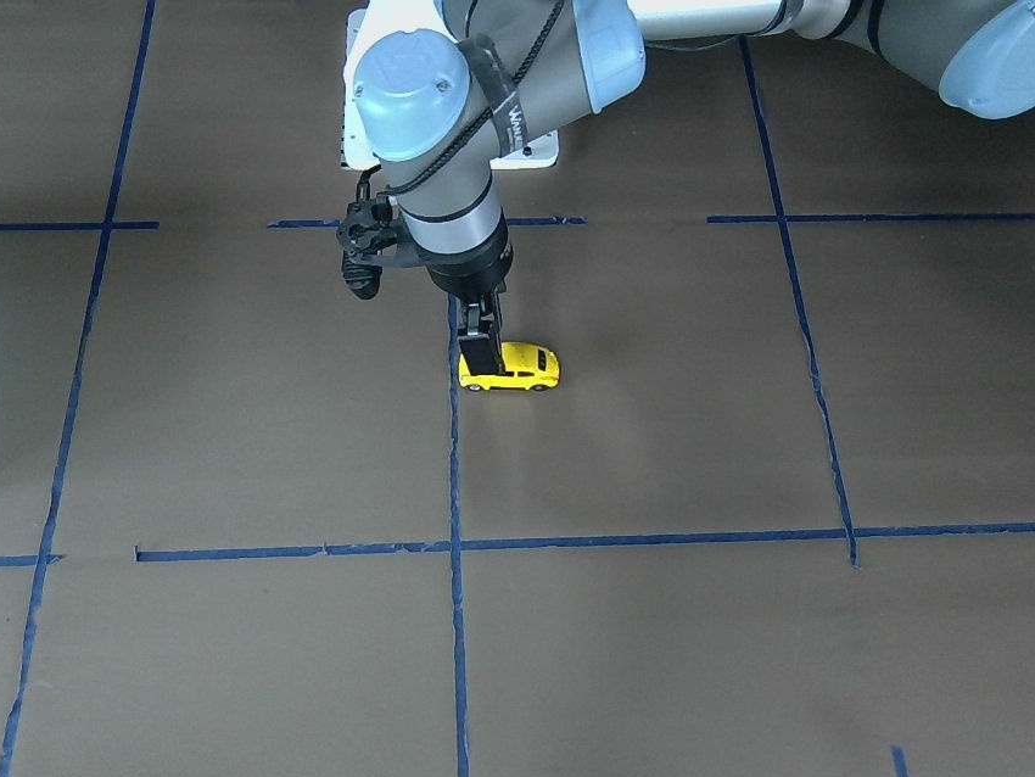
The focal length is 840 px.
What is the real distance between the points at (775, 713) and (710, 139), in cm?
69.6
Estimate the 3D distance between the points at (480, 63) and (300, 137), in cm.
55.9
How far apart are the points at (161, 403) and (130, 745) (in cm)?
34.0
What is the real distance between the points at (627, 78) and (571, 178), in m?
0.455
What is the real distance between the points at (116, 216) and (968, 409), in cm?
98.7
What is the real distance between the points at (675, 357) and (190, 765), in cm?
63.1
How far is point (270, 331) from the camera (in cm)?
92.6
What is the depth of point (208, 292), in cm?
93.7
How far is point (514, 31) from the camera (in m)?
0.554
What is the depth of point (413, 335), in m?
0.931
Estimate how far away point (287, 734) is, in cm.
75.6
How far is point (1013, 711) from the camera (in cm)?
78.8
